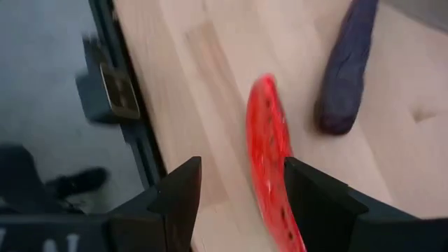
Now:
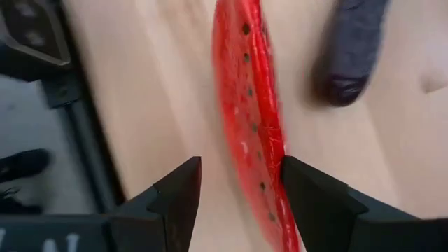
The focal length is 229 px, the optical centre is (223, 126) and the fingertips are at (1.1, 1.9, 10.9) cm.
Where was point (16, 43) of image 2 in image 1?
[115, 107]
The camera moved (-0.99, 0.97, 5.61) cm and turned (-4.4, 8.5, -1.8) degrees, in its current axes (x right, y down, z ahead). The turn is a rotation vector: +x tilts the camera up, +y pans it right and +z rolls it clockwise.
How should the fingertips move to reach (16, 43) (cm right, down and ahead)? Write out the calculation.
In image 1: (115, 107)
Lens distortion: small
Corrected for the turn = (115, 107) rotated by (4.4, -8.5, 1.8) degrees = (70, 82)
Disparity in x = 70 - 16 = 54 px
Pixels from centre = 70 - 223 = -153 px
Depth = (focal length * move right - pixels from centre * move ahead) / disparity = (229 * (-0.99) - (-153) * 5.61) / 54 = (-226.71 - (-858.33)) / 54 = 631.62 / 54 = 11.7 cm
Right of the camera = (x - centre x) * depth / focal length = (16 - 223) * 11.7 / 229 = -10.6 cm
Down from the camera = (y - centre y) * depth / focal length = (43 - 126) * 11.7 / 229 = -4.2 cm
From the fingertips = (right, down, depth) - fingertips = (-10.6, -4.2, 11.7) - (1.1, 1.9, 10.9) = (-11.7, -6.1, 0.8) cm
If I closed now, would that point be between the fingertips? no
